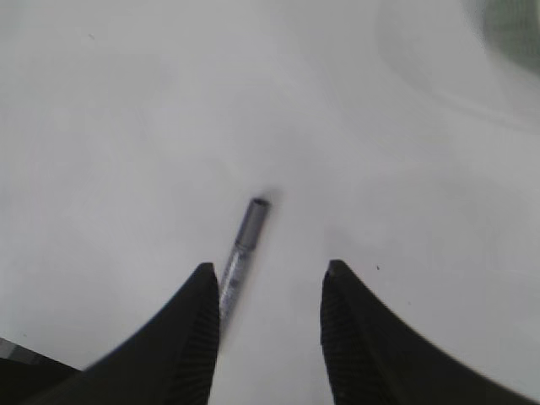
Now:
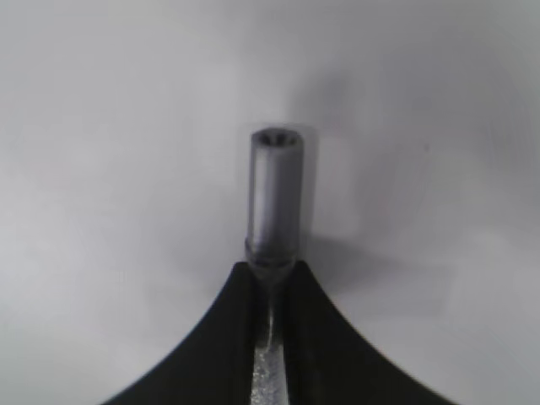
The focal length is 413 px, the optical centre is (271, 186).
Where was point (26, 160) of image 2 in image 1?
[139, 177]
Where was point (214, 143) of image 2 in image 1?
[221, 178]
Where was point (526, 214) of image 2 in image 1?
[342, 222]
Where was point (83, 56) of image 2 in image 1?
[177, 140]
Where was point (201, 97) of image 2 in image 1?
[219, 160]
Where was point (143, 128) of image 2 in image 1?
[193, 169]
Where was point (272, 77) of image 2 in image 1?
[247, 156]
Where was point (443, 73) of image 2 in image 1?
[307, 162]
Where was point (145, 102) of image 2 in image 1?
[197, 159]
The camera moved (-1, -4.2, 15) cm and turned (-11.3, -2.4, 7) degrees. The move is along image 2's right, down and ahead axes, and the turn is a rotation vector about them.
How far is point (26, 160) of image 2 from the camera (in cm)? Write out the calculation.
Same point in image 1: (139, 177)
Lens distortion: small
With the camera's turn undone = (139, 177) rotated by (11.3, 2.4, -7) degrees = (150, 110)
Parallax in x = 150 - 26 = 124 px
Pixels from centre = 150 - 271 = -121 px
Depth = (focal length * move right - pixels from centre * move ahead) / parallax = (413 * (-1) - (-121) * 15) / 124 = (-413 - (-1815)) / 124 = 1402 / 124 = 11.3 cm
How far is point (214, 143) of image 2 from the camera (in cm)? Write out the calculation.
Same point in image 1: (221, 178)
Lens distortion: small
With the camera's turn undone = (221, 178) rotated by (11.3, 2.4, -7) degrees = (232, 101)
Parallax in y = 101 - 143 = -42 px
Pixels from centre = 101 - 186 = -85 px
Depth = (focal length * move down - pixels from centre * move ahead) / parallax = (413 * (-4.2) - (-85) * 15) / (-42) = (-1734.6 - (-1275)) / (-42) = -459.6 / (-42) = 10.9 cm
